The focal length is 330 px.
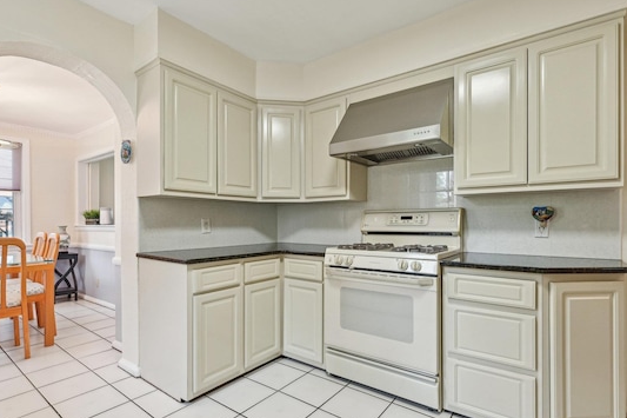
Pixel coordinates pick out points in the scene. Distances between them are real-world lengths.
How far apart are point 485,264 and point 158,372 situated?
2.16 metres

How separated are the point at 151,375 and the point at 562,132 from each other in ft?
9.76

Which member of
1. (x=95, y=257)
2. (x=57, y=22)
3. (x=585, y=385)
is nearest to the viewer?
(x=585, y=385)

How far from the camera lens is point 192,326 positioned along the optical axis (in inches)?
79.0

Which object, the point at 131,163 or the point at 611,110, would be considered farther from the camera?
the point at 131,163

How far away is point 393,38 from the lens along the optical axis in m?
2.53

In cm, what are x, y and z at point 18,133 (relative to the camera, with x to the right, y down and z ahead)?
(-405, -103, 448)

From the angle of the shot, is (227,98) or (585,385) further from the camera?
(227,98)

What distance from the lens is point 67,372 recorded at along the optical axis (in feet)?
7.71

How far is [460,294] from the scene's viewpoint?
6.23 ft

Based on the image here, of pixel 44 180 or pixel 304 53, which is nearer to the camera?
pixel 304 53

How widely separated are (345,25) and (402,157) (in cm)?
105

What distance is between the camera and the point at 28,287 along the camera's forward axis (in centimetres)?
295

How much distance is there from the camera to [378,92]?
2.62 meters

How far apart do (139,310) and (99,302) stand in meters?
2.52

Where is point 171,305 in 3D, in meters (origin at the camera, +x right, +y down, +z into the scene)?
(-0.92, 0.63, 2.09)

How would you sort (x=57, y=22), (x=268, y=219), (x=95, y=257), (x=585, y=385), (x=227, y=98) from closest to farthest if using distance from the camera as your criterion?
(x=585, y=385)
(x=57, y=22)
(x=227, y=98)
(x=268, y=219)
(x=95, y=257)

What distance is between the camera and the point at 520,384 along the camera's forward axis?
1.73 m

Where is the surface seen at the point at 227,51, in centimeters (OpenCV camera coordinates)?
(-69, -126, 269)

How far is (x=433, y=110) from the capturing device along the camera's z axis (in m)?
2.21

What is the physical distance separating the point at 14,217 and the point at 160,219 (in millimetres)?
3688

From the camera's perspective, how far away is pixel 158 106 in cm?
221

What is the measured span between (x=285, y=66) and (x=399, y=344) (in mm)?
2417
